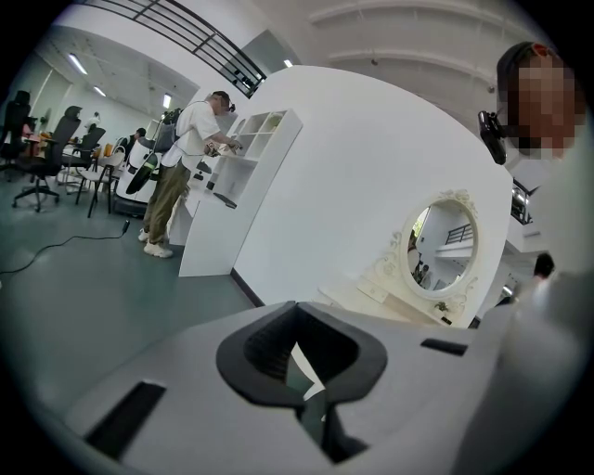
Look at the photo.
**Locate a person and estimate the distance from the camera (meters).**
(185, 157), 0.91m

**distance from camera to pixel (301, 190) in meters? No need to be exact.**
It's 1.18m away.

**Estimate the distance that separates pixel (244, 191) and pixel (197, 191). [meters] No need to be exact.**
About 0.50m.

